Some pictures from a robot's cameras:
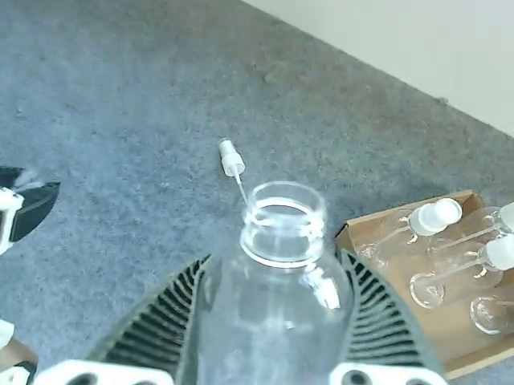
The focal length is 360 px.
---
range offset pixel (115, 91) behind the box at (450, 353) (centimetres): 11.3
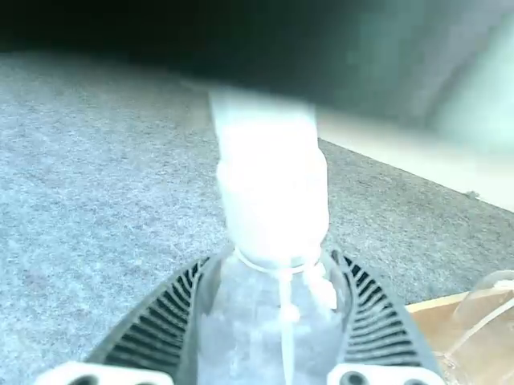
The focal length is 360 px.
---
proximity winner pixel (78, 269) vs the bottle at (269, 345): bottle at (269, 345)
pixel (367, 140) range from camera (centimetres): 47.7
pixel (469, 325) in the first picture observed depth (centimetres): 35.1
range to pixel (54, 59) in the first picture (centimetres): 46.6
